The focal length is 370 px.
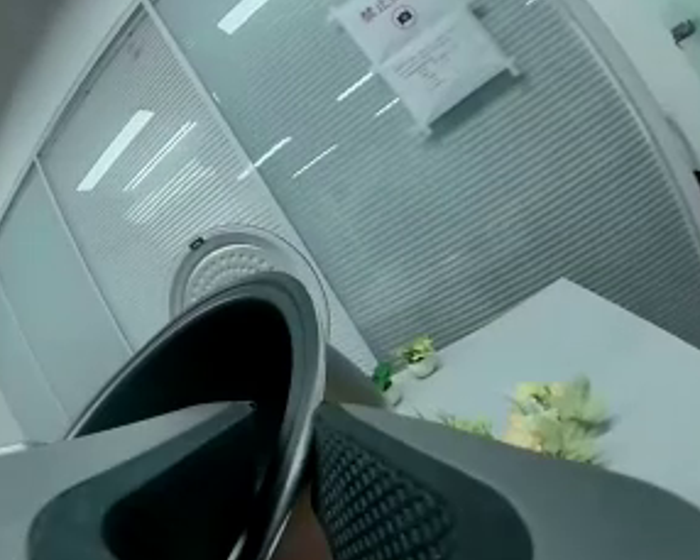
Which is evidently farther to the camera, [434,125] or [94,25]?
[94,25]

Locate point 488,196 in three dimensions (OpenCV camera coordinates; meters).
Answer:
(0.403, -0.230, 1.040)

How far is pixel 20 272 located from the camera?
70.40 inches

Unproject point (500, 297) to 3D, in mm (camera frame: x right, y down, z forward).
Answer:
(454, 58, 1114)

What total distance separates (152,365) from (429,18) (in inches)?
43.90

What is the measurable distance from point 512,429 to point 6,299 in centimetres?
297.0

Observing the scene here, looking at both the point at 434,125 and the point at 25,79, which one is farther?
the point at 25,79

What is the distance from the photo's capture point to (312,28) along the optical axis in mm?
993

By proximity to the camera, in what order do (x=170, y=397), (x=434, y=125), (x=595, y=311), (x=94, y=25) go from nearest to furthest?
(x=170, y=397)
(x=595, y=311)
(x=434, y=125)
(x=94, y=25)

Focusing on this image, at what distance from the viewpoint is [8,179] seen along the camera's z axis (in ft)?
5.188

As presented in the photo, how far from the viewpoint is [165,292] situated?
145.6cm

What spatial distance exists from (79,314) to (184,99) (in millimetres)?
1333

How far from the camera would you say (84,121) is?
4.383 ft

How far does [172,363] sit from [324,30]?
1140 millimetres

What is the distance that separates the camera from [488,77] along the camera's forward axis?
3.029 feet

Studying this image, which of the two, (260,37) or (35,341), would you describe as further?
(35,341)

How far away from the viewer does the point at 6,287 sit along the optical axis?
1.898 metres

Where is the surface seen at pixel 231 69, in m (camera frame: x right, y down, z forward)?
(-0.396, -0.724, 1.097)

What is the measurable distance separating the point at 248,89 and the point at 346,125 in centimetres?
37.3

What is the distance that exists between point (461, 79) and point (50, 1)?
1.991 meters

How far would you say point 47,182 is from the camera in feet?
4.926

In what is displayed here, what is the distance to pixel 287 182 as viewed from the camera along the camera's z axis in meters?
1.173

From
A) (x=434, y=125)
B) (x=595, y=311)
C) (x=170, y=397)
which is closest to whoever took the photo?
(x=170, y=397)
